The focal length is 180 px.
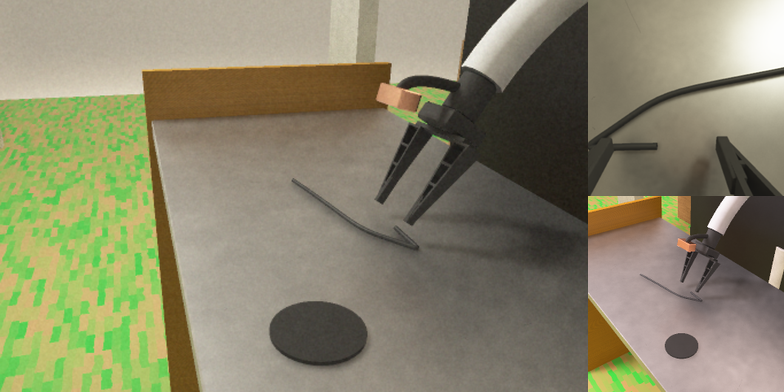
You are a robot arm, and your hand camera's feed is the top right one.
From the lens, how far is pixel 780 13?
0.175 meters

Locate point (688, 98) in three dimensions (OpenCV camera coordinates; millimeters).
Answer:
(2, 1, 157)

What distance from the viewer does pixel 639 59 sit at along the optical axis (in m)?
0.168

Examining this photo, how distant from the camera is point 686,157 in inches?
5.71

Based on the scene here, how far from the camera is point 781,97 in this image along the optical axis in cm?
15.5

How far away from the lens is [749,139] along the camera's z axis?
0.147m

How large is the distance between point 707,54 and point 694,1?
0.062 m

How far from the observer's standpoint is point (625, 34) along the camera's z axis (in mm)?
175

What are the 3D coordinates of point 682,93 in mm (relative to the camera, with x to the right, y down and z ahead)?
(-3, -4, 153)

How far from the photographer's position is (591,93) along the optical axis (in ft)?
0.528

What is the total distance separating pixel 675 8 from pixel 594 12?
86 millimetres

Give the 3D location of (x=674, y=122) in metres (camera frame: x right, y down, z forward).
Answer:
(-0.010, 0.021, 0.152)

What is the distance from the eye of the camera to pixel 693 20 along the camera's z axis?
0.578 ft

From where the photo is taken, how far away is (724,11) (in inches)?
6.99
